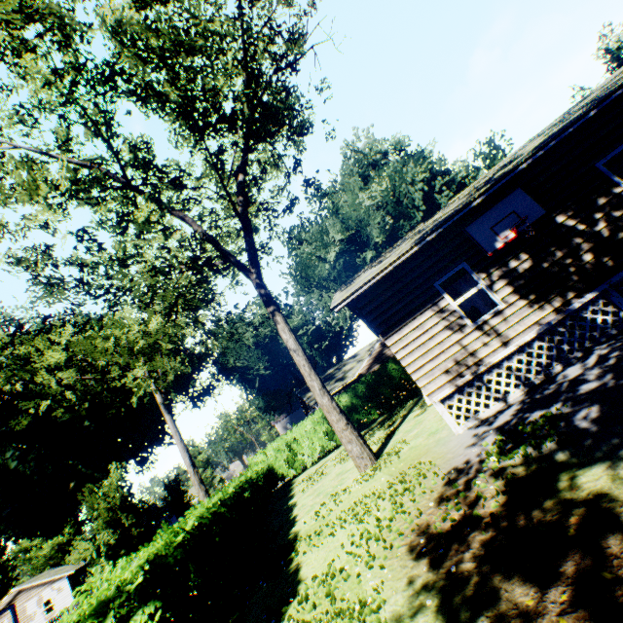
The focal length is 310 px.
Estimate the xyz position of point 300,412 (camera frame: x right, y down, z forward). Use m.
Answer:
(-2.50, 22.52, 69.62)

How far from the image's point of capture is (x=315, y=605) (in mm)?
5000

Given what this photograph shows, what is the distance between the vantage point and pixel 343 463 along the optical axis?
50.0ft

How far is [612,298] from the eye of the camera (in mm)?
7629

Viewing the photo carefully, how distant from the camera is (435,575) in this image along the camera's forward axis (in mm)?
3891

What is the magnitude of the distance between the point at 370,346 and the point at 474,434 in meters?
25.7

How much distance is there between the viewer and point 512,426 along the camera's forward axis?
646cm

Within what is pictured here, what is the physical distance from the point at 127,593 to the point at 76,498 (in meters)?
46.7

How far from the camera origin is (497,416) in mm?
7570

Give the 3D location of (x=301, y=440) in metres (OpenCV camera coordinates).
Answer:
(-0.73, 9.23, 22.30)

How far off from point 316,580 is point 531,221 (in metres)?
9.51

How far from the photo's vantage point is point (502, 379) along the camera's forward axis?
816 centimetres

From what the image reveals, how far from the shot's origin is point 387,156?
40.1 metres

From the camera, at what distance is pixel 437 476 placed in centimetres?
660

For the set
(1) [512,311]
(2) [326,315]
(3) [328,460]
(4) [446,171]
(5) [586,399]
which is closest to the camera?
(5) [586,399]

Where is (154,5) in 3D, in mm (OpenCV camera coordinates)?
(-5485, -10680, 10867)

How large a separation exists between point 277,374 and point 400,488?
47.4 m

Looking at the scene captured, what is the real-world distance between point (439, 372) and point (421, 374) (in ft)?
1.51

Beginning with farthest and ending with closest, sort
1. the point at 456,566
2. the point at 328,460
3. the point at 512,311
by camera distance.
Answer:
1. the point at 328,460
2. the point at 512,311
3. the point at 456,566

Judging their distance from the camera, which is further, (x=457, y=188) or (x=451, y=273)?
(x=457, y=188)

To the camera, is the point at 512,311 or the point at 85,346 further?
the point at 85,346

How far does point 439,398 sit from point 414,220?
24612 mm

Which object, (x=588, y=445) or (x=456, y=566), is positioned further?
(x=588, y=445)
